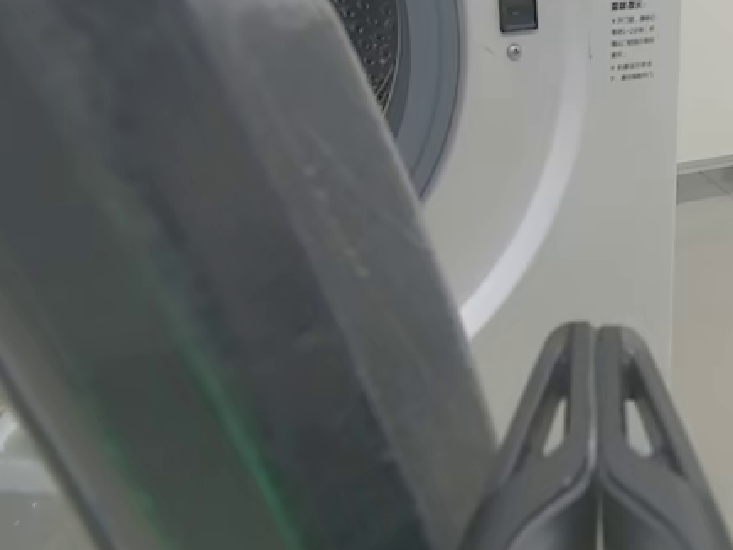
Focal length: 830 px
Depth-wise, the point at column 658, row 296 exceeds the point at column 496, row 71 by 0.074 m.
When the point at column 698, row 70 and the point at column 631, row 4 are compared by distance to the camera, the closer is the point at column 631, row 4.
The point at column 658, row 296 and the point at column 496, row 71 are 0.190 m apart.
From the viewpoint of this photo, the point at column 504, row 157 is 0.474 m away.
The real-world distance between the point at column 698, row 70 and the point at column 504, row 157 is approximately 0.759 m.
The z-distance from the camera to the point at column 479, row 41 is 0.439 m.
